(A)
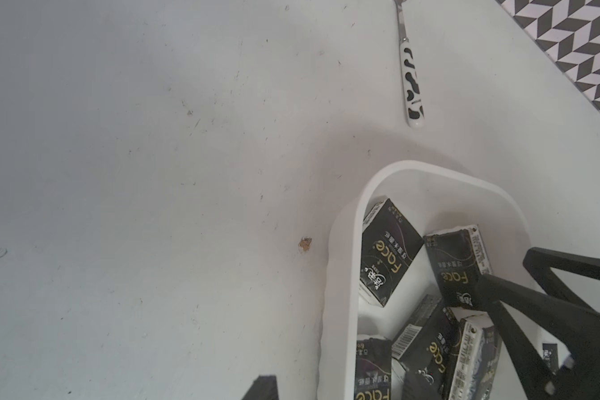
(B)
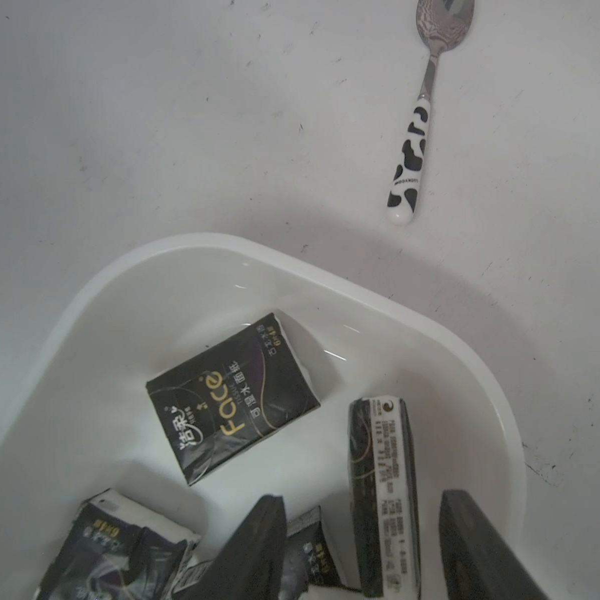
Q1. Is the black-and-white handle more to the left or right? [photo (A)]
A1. right

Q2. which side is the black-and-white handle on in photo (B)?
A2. right

